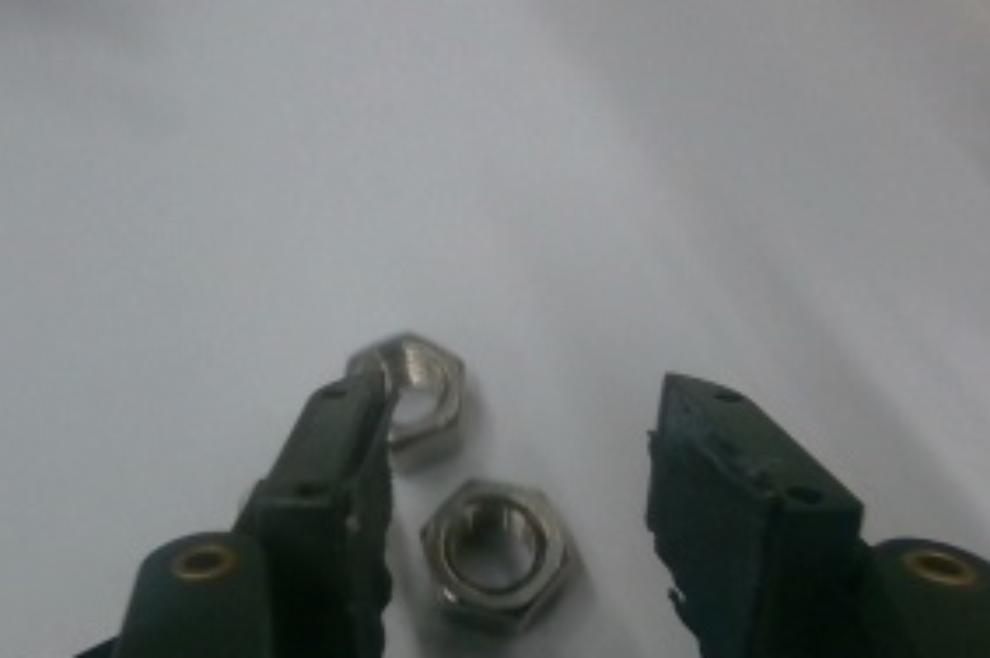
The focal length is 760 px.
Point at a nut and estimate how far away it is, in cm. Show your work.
Position in the image: (491, 509)
Edge pixels: (445, 604), (548, 500)
Size in pixels = √((548 − 445)² + (604 − 500)²) = 146 px
True size ≈ 2.4 cm
Distance = focal length × true size ÷ size in pixels = 760 × 2.4 ÷ 146 = 12.5 cm
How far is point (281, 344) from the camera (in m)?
0.15
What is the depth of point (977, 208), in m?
0.16
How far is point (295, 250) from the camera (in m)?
0.16
